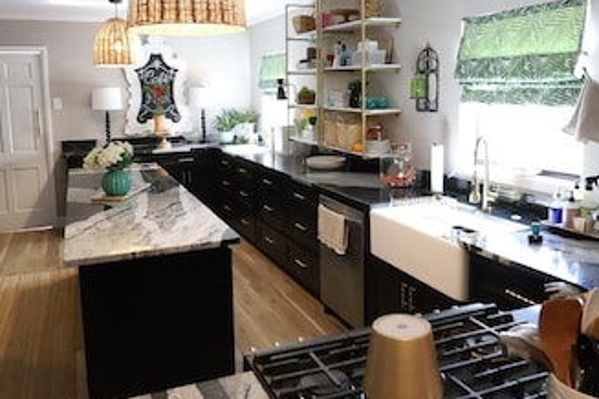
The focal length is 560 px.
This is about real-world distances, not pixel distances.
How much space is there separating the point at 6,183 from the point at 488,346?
6064 mm

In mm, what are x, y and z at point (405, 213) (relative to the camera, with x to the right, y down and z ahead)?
(591, 70, 3111)

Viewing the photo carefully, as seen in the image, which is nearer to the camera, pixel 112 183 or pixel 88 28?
pixel 112 183

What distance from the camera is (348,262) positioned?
346 centimetres

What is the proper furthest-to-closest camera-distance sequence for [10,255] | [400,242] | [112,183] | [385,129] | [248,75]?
[248,75] > [10,255] > [385,129] > [112,183] > [400,242]

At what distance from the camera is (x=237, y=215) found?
5.82 m

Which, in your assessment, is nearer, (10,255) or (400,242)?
(400,242)

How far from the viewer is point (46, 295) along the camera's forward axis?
4.33 m

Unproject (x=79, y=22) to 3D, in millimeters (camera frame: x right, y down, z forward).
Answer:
(-2457, -1981, 6090)

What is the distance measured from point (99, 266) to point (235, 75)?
15.8 feet

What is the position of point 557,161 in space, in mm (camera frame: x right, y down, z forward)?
(1339, -199, 2882)

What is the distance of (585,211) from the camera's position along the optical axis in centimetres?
245

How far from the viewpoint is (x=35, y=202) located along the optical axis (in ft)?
20.7

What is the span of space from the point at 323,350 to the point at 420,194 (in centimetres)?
219

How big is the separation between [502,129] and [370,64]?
115cm

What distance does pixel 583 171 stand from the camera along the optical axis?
8.78ft

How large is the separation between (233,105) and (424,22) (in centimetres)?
375

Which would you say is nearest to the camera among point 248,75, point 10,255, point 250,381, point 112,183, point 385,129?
point 250,381

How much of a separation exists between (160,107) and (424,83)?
154 inches

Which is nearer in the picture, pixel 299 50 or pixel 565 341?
pixel 565 341

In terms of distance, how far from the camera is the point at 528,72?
282 centimetres

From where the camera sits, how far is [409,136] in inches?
154

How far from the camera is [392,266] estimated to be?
3011 millimetres
